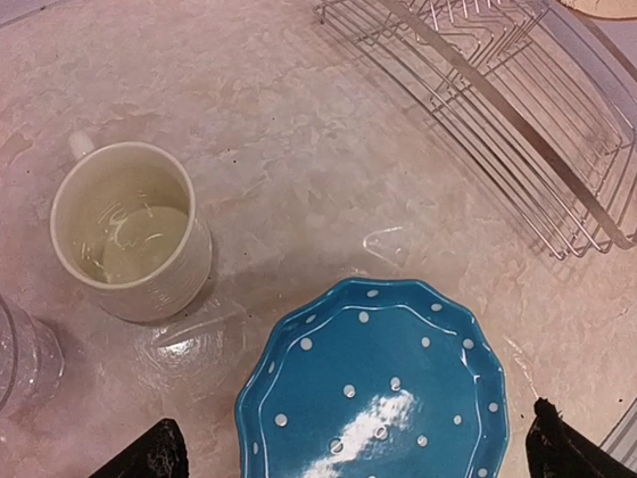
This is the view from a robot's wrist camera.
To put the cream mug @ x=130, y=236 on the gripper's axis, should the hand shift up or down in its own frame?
Down.
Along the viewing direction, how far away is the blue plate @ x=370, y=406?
About 23.8cm.
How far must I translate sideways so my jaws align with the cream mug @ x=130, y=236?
Left: 16.5cm.
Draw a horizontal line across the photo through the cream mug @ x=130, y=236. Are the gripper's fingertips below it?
Yes.
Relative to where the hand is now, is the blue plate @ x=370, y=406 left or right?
Right.
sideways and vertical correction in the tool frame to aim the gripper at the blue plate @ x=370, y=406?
Right: 1.2cm, then down: 11.0cm.
